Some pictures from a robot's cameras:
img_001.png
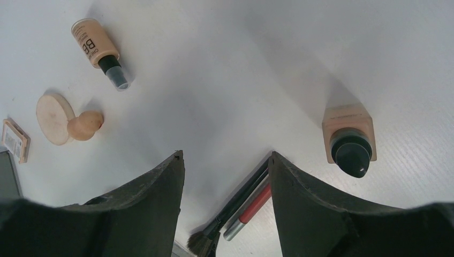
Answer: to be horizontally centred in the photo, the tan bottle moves right.
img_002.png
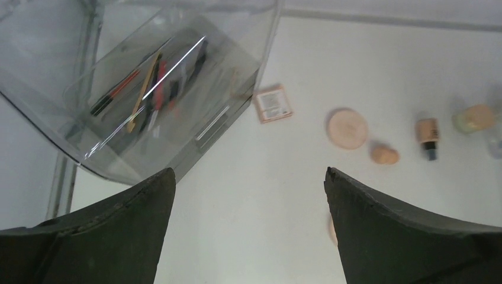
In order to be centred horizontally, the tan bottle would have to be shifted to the left.
